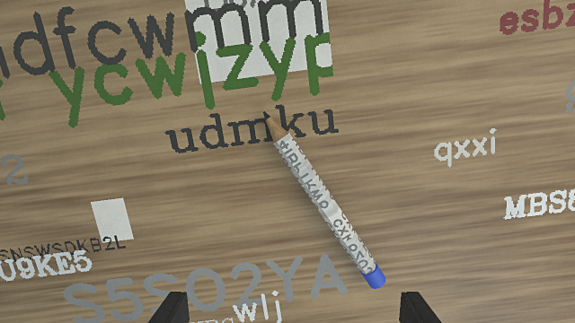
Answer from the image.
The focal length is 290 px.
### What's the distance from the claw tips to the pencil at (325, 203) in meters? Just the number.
0.076

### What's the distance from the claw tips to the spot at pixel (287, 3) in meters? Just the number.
0.135

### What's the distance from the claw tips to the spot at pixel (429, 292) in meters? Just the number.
0.133

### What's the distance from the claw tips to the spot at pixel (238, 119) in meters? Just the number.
0.100

